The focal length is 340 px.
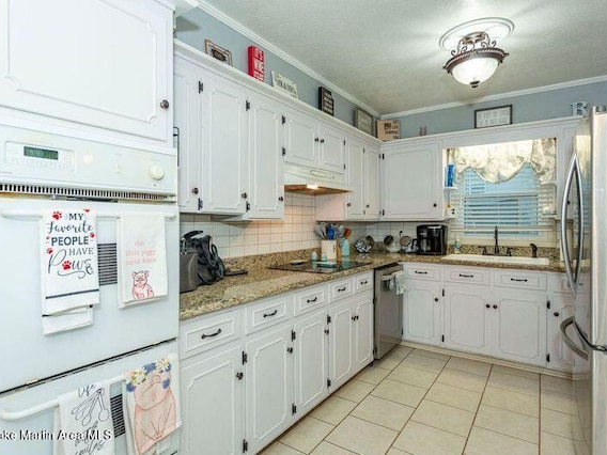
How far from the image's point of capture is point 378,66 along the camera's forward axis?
3026mm

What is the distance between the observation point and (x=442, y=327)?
349 cm

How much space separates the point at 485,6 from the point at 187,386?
272cm

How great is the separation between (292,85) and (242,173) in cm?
110

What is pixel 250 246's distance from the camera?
2720 millimetres

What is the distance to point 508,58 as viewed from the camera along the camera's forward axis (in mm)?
2900

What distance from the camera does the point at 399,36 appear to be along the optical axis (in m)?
2.53

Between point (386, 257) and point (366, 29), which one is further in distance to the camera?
point (386, 257)

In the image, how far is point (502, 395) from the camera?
108 inches

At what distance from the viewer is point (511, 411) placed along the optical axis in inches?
98.7

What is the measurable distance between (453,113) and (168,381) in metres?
3.98

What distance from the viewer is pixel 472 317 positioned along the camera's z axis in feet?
11.0

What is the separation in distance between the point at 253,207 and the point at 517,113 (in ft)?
10.2

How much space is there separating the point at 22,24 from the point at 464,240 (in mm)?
4099

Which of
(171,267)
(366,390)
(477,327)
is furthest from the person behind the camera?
(477,327)

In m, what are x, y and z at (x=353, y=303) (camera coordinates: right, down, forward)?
(0.40, 0.62, 2.81)

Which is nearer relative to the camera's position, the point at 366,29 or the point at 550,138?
the point at 366,29

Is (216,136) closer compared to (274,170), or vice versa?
(216,136)

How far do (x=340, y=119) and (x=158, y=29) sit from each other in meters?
2.44

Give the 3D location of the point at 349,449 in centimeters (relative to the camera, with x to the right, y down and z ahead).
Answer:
(27, 131, 205)

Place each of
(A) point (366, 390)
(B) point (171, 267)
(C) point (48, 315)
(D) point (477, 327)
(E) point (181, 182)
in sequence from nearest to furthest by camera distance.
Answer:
(C) point (48, 315), (B) point (171, 267), (E) point (181, 182), (A) point (366, 390), (D) point (477, 327)

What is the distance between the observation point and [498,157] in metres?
3.79

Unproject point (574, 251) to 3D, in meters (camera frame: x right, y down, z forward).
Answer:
(1.50, 0.13, 1.98)
